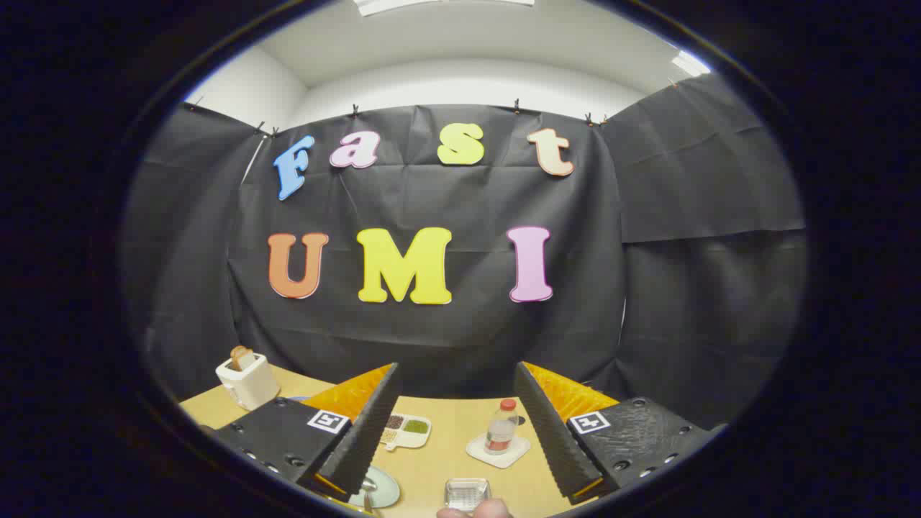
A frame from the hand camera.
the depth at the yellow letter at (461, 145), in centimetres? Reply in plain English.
Looks like 81.3cm.
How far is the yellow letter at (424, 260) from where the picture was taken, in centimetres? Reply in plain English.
Around 77.0cm.
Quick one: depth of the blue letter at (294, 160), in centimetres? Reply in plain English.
Somewhere near 72.1cm.
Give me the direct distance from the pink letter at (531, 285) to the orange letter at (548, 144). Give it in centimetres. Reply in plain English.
Roughly 70.2cm in a straight line.
